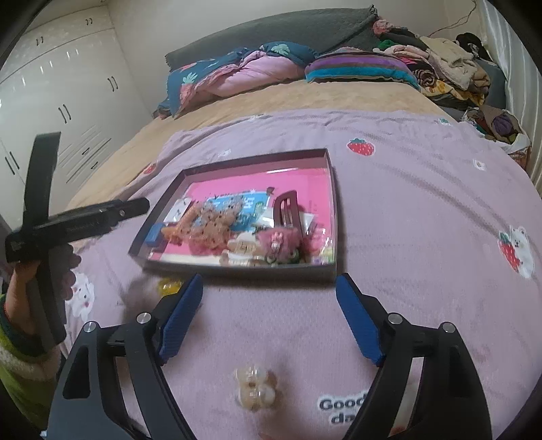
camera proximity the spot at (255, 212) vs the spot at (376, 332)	The spot at (376, 332).
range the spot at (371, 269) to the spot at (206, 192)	32 centimeters.
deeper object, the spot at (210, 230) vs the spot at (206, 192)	The spot at (206, 192).
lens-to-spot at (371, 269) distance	21 centimeters.
